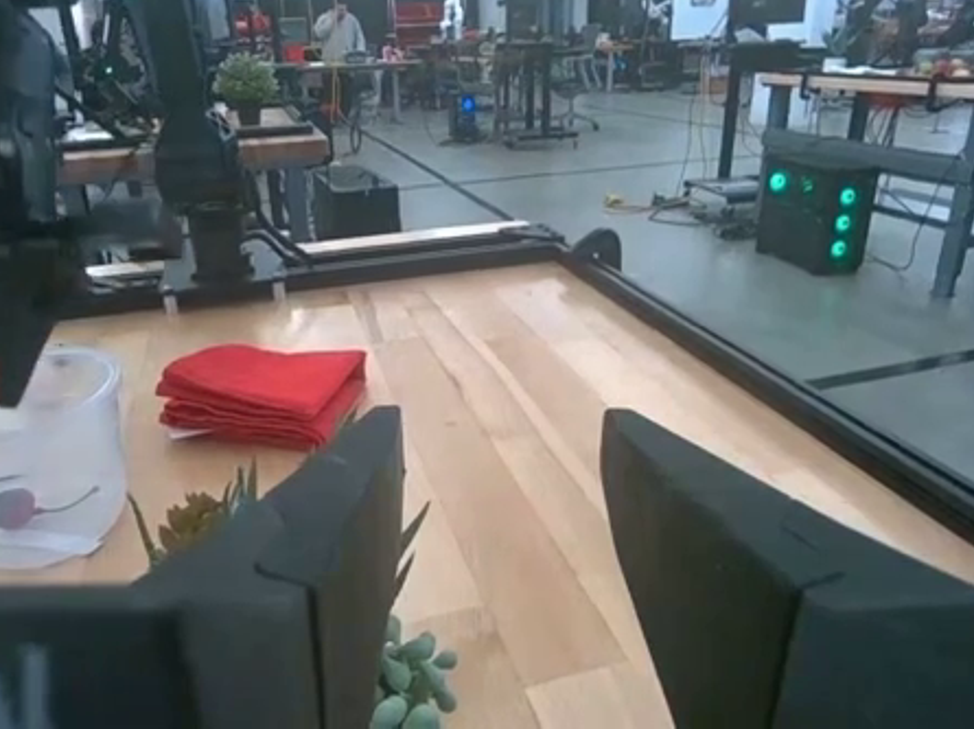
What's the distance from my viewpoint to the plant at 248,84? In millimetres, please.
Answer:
The camera sees the plant at 248,84 at a depth of 2467 mm.
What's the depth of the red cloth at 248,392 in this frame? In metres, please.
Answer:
The distance between the lens and the red cloth at 248,392 is 0.480 m.
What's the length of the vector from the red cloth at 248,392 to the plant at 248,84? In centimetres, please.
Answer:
The estimated distance from the plant at 248,84 to the red cloth at 248,392 is 225.3 cm.
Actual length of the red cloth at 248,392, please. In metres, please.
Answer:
Based on the photo, the length of the red cloth at 248,392 is estimated at 0.137 m.
